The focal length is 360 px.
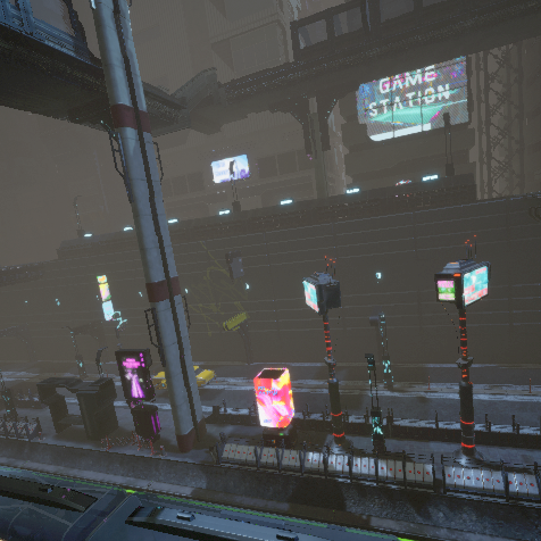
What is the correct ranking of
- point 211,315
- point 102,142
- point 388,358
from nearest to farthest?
1. point 388,358
2. point 211,315
3. point 102,142

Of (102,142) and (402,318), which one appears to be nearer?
(402,318)

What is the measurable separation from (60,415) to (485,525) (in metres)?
26.5

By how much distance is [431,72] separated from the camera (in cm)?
3468

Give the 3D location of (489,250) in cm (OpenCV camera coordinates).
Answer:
(1549, -133, 2584)

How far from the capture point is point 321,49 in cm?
2860

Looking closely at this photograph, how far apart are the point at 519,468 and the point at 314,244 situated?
64.7 feet

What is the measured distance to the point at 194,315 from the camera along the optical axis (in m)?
35.7

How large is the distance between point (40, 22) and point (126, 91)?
4.07 meters

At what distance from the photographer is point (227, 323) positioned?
3037 centimetres

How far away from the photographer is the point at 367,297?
29.4 meters

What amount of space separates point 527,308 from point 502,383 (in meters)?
5.83

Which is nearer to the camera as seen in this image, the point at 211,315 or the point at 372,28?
the point at 372,28

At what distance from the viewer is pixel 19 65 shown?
1570cm

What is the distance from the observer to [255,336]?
110 ft

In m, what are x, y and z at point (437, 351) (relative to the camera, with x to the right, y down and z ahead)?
(13.13, 6.48, 28.27)

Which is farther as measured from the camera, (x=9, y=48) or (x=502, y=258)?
(x=502, y=258)

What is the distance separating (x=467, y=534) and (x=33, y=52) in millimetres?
26214

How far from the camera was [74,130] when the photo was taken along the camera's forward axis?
52567 mm

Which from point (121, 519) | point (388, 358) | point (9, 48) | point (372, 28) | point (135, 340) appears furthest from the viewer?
point (135, 340)

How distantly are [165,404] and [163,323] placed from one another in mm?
11086

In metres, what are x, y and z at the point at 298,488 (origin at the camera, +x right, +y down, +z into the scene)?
(1.37, 10.72, 17.19)

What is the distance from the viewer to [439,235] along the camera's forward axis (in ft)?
88.1
